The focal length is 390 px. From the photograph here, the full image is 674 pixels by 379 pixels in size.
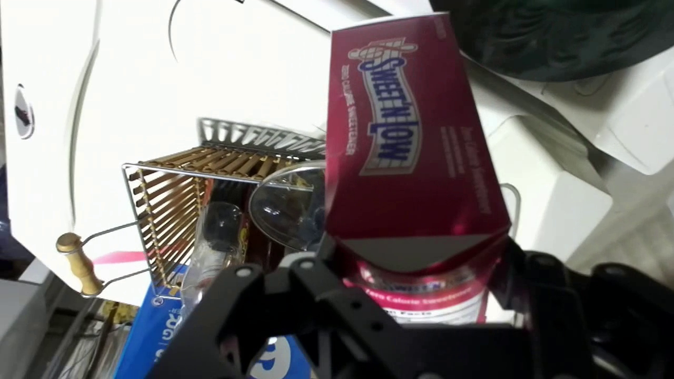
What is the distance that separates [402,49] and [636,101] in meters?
0.309

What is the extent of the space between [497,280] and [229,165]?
33.1 centimetres

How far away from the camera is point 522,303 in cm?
11.7

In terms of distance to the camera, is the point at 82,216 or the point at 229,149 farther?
the point at 82,216

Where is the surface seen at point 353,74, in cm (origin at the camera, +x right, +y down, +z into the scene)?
(0.7, -5.3, 17.4)

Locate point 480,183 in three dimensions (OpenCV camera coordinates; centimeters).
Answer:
(5.0, -0.3, 13.5)

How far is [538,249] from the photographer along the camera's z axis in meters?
0.439

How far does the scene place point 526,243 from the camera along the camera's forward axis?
0.437m

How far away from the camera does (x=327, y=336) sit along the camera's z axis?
4.15 inches

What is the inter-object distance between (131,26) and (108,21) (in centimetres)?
2.3

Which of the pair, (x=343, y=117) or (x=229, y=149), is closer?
(x=343, y=117)

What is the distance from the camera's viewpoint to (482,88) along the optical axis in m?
0.424

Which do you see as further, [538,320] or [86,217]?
[86,217]

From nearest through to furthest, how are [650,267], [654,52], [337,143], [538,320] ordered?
[538,320] < [337,143] < [654,52] < [650,267]

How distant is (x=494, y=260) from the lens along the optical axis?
13.2 centimetres

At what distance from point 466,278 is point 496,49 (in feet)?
0.696

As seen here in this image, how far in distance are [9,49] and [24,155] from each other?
144 mm

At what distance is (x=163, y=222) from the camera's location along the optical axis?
47.0cm

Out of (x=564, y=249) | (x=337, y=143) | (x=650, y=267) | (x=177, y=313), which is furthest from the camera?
(x=650, y=267)

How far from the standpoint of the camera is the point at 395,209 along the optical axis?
0.443 ft

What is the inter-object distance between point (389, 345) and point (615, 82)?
15.99 inches

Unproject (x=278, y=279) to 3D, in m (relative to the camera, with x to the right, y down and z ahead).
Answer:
(-0.018, 0.027, 0.117)

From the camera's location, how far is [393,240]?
129 millimetres
